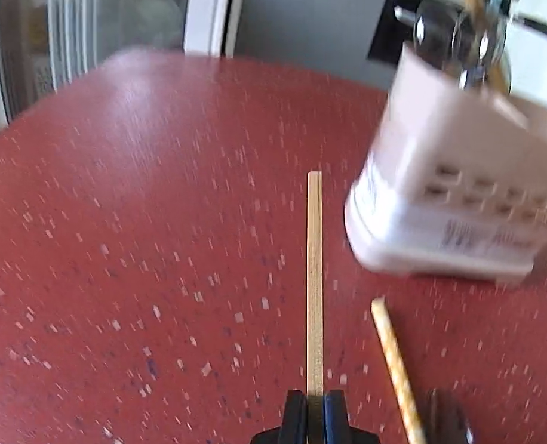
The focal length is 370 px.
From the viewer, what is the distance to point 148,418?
14.5 cm

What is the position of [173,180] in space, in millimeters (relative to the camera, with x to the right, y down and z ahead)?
(-77, -34, 278)

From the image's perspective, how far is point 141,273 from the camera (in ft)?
0.682

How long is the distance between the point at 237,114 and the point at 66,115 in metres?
0.195

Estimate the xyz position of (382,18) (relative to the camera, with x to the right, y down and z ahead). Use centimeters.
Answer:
(49.0, -105.1, 159.0)

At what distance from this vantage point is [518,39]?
35.26 inches

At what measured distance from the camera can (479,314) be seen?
0.709 feet

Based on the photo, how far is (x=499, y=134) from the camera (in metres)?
0.157

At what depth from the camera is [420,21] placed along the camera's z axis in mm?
194

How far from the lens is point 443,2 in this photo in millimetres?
187

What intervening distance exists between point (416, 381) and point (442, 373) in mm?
19

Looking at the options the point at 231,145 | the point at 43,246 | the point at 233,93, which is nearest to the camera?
the point at 43,246

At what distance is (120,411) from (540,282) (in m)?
0.322

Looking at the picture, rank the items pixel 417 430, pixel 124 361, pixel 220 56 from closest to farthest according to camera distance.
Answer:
1. pixel 417 430
2. pixel 124 361
3. pixel 220 56

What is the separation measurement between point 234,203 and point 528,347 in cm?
23.3

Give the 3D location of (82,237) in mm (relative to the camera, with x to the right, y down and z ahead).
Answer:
(-128, 4, 225)

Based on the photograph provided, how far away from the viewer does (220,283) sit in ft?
0.686

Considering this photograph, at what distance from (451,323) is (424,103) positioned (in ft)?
0.447

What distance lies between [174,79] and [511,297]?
44.7cm

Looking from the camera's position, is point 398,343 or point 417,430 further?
point 398,343

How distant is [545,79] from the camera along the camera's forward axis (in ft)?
2.140

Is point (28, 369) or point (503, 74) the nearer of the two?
point (28, 369)

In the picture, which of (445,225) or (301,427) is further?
(445,225)
